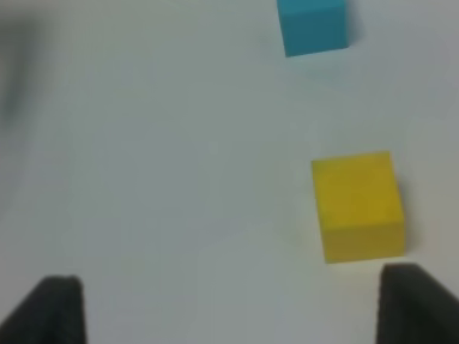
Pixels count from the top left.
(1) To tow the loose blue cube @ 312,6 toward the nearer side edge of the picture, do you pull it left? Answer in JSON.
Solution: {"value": "no"}
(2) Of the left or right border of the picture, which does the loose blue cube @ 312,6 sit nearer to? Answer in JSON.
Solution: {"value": "right"}
